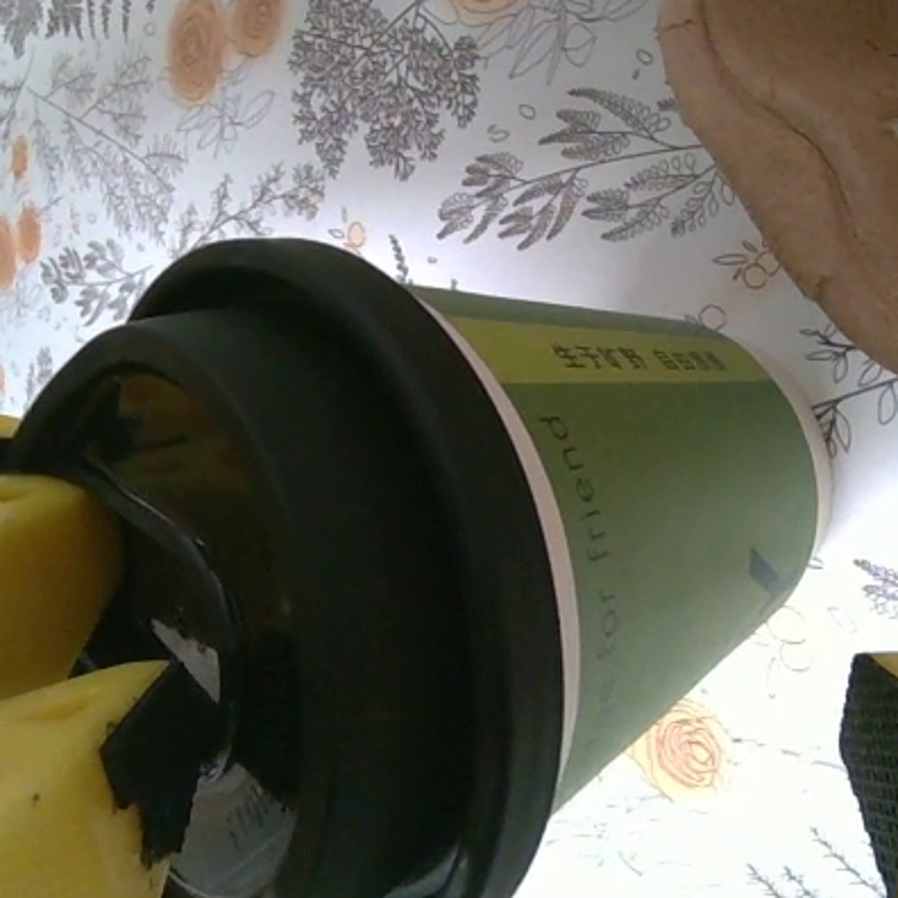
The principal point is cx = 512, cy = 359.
### I need the 3D location of the black lid in the camera's coordinate frame (x right, y down, z forward). What is it in cm?
(-2.2, 0.5, 8.5)

